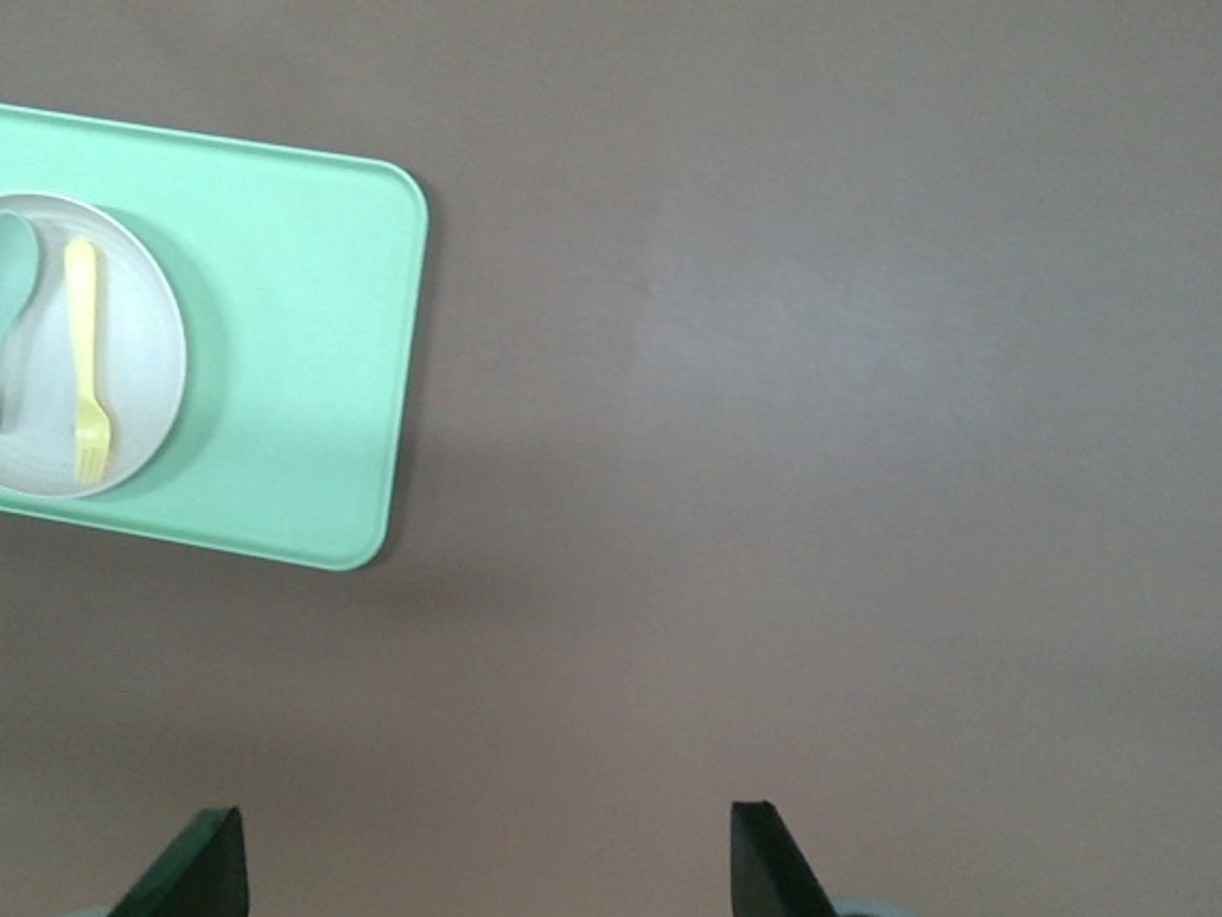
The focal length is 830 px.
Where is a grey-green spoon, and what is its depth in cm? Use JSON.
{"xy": [13, 246], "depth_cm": 52.4}
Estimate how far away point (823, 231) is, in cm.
50.9
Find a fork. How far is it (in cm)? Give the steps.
Pixel: (80, 255)
Edge pixels: (81, 238), (94, 483)
Apparent size = √((94 - 81)² + (483 - 238)²) = 245 px
Actual size ≈ 16.1 cm
Distance from the camera = focal length × actual size / apparent size = 830 × 16.1 / 245 = 54.5 cm
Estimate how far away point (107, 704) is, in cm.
59.3
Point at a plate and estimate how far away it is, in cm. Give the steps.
Pixel: (142, 347)
Edge pixels: (40, 193), (40, 494)
Apparent size = 494 - 193 = 301 px
Actual size ≈ 19.6 cm
Distance from the camera = focal length × actual size / apparent size = 830 × 19.6 / 301 = 54.0 cm
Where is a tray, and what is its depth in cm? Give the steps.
Pixel: (289, 251)
Edge pixels: (94, 526), (154, 129)
Apparent size = √((154 - 94)² + (526 - 129)²) = 402 px
Actual size ≈ 26.7 cm
Distance from the camera = focal length × actual size / apparent size = 830 × 26.7 / 402 = 55.1 cm
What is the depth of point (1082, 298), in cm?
50.2
